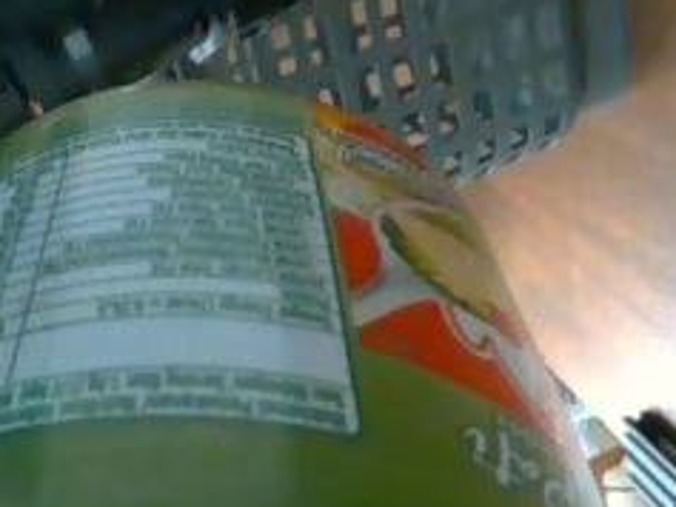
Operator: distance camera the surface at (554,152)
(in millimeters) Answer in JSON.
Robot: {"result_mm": 755}
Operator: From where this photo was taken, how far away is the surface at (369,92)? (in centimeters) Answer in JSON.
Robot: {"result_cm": 56.6}
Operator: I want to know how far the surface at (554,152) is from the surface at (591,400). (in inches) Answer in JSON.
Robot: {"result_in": 8.7}
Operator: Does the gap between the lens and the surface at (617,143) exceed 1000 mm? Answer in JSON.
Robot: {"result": false}
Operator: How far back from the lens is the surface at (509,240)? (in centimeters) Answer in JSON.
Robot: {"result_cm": 90.7}
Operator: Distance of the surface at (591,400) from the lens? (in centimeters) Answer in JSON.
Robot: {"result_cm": 82.9}
